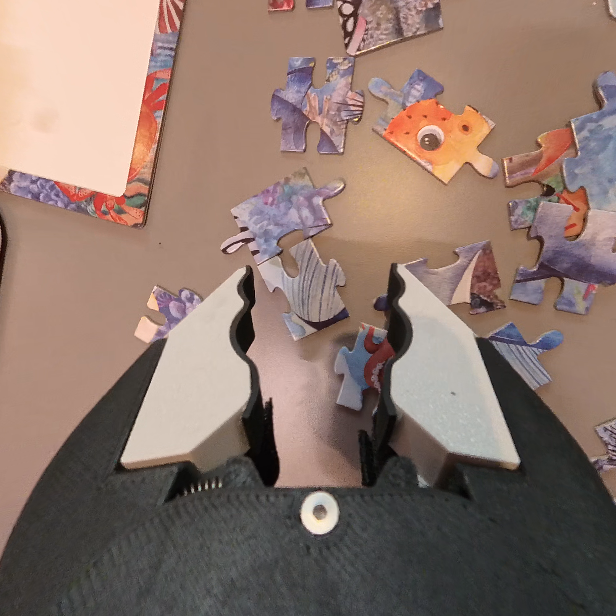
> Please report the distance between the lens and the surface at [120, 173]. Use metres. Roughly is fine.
Approx. 0.18 metres
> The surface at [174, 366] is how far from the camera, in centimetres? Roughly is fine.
Approx. 8 centimetres
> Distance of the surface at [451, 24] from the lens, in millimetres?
Approx. 139 millimetres
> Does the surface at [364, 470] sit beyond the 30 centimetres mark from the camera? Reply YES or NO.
NO
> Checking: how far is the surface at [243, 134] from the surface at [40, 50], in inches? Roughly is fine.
Approx. 5 inches
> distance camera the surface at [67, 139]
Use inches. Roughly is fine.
Approx. 7 inches
